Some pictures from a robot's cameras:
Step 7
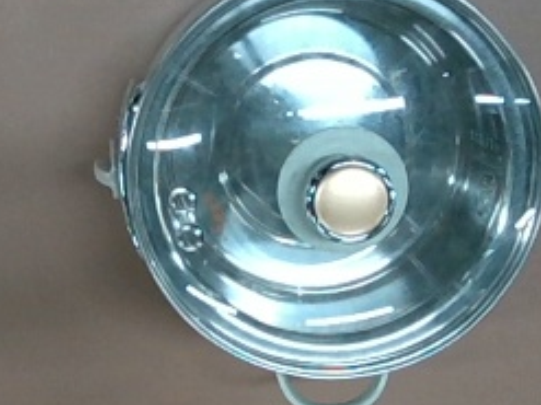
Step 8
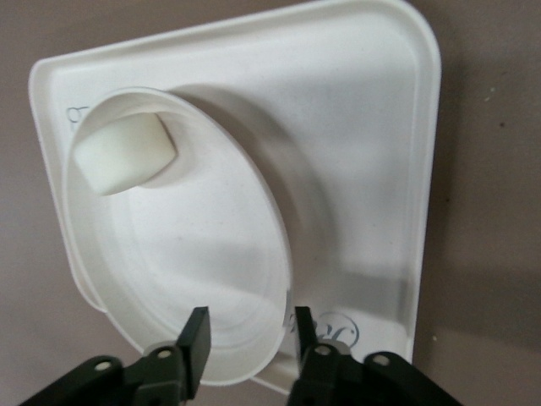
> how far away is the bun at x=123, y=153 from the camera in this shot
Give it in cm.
19.9
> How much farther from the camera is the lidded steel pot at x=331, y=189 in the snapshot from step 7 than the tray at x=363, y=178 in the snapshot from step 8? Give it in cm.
27.6
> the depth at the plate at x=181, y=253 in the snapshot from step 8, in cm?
24.6
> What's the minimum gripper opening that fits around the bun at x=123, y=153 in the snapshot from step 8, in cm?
4.1
